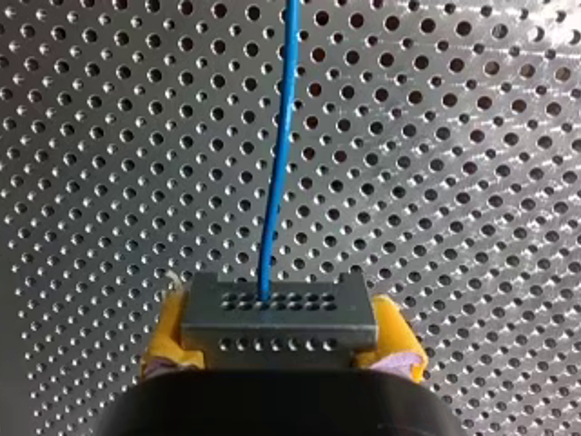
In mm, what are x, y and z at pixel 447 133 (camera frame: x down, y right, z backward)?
(-52, 97, -343)

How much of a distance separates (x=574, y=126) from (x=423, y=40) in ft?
0.341

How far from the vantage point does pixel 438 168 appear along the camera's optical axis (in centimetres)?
35.3

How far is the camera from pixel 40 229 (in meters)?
0.390

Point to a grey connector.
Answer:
[278, 311]

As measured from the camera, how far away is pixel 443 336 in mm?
396

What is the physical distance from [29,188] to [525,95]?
0.328 metres

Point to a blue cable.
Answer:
(280, 137)

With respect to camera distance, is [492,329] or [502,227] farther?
[492,329]

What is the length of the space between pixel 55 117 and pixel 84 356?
7.60 inches

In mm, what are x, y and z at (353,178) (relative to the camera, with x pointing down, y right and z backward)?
(-25, 41, -357)

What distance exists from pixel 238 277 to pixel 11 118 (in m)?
0.186

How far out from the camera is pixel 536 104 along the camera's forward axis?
1.084 feet

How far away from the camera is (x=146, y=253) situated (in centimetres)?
39.1

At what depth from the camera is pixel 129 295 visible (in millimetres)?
407

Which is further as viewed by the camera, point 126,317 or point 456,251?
point 126,317

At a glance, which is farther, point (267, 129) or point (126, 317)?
point (126, 317)

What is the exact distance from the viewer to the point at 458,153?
347 millimetres

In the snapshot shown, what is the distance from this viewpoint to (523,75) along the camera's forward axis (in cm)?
32.5
